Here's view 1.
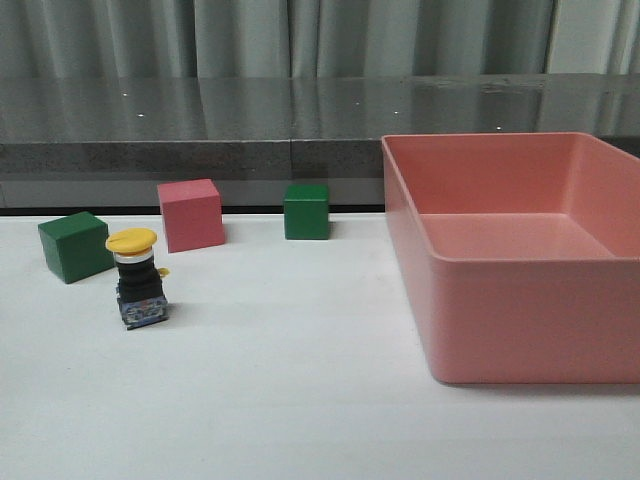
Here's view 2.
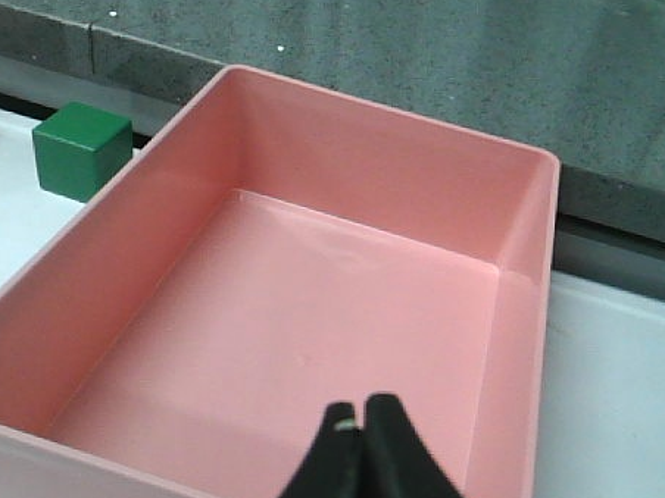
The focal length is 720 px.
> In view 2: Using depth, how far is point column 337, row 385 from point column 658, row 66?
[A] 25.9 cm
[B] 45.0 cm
B
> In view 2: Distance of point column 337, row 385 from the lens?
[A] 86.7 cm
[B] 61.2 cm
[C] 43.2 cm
C
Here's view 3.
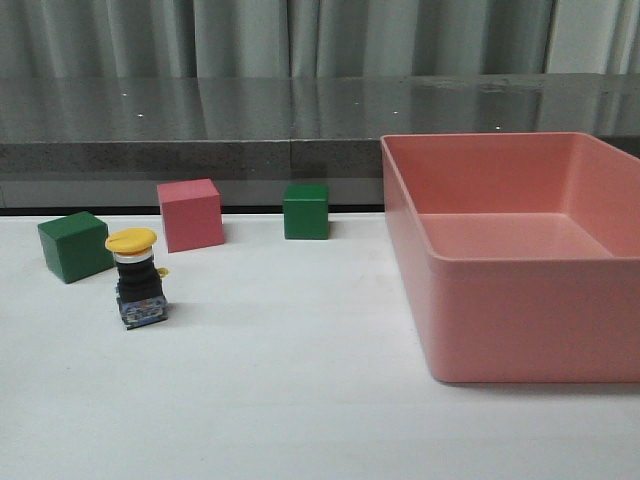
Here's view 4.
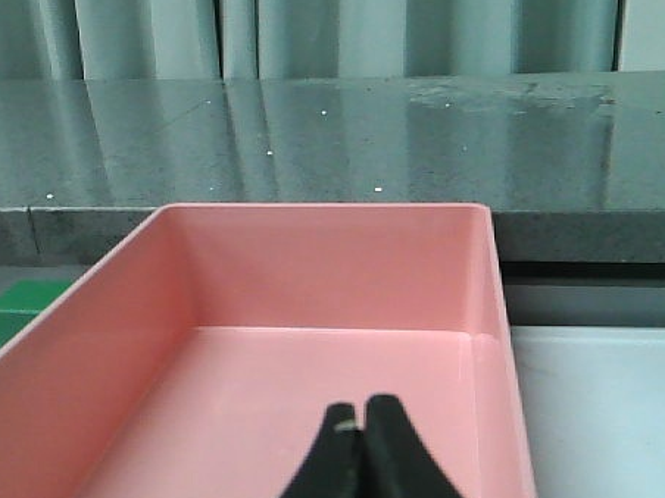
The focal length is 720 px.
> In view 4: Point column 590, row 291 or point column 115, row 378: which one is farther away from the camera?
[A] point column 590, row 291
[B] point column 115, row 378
A
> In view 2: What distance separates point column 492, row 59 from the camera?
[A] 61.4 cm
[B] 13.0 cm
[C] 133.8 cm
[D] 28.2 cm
A
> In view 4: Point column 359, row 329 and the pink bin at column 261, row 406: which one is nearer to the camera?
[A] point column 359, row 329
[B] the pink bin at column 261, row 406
B
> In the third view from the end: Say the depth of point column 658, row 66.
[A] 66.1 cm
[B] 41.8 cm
A
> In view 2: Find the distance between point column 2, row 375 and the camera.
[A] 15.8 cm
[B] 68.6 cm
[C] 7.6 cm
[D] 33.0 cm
D
